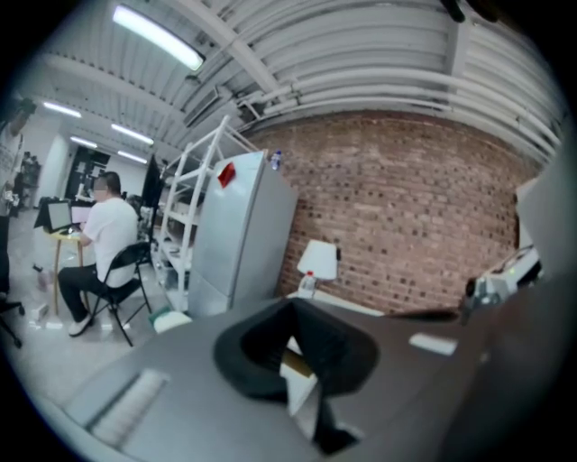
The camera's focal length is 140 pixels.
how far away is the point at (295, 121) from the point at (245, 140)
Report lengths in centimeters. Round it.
It comes to 72 centimeters.
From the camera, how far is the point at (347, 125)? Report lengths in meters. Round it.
1.09 meters.
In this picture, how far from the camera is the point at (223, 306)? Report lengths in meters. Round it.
0.68 meters.
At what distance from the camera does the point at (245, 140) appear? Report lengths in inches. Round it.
Approximately 46 inches.
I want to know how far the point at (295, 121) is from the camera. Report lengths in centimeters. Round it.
Around 141 centimeters.
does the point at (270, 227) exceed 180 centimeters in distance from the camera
No.
